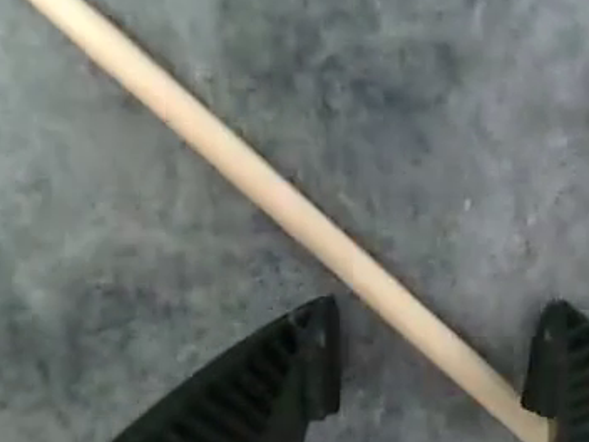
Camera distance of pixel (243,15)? 4.7 in
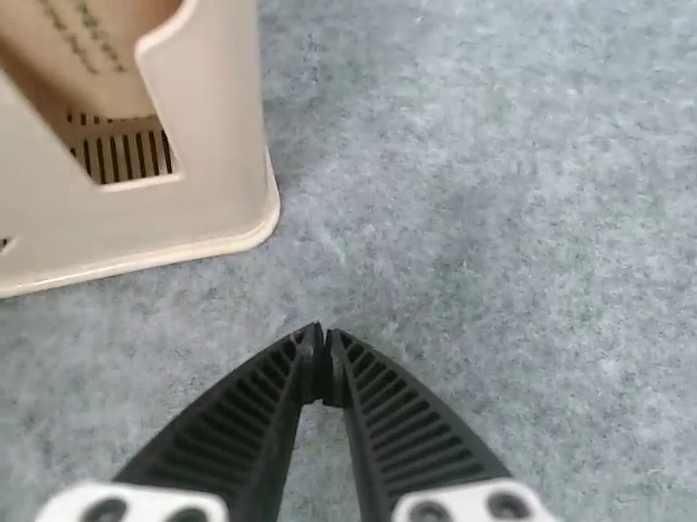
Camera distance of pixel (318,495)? 6.2 in
